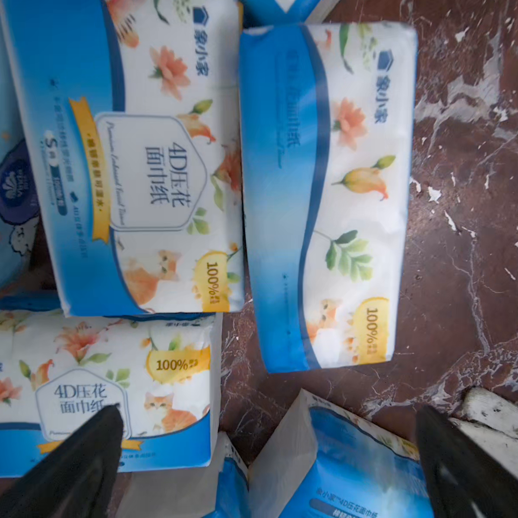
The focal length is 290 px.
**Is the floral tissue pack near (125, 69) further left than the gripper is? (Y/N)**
Y.

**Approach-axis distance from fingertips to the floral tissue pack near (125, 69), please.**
6.9 cm.

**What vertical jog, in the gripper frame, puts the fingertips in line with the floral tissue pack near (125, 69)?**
9.8 cm up.

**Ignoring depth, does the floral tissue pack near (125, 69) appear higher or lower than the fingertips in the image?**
Higher.

